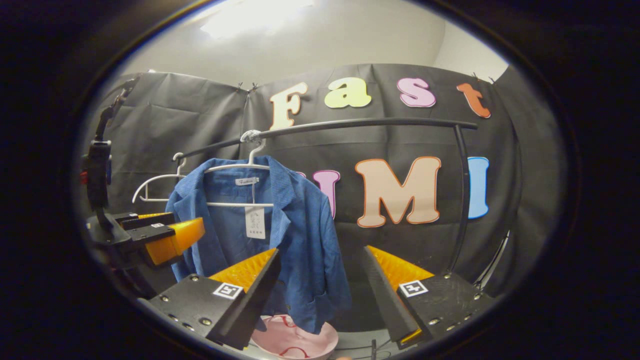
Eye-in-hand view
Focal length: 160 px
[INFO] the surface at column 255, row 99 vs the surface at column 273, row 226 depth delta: 0.59 m
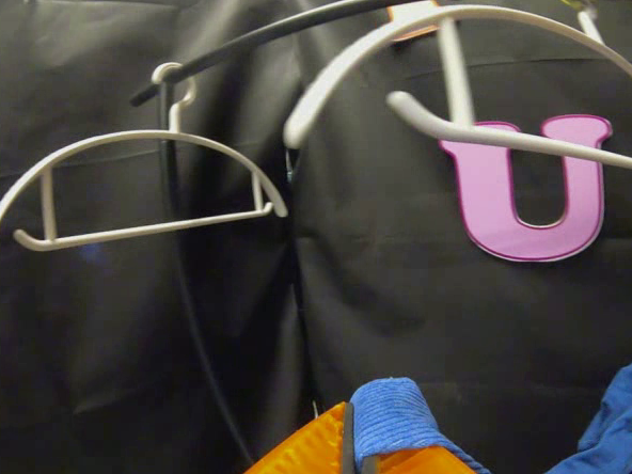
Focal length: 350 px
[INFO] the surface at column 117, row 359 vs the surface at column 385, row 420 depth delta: 0.29 m
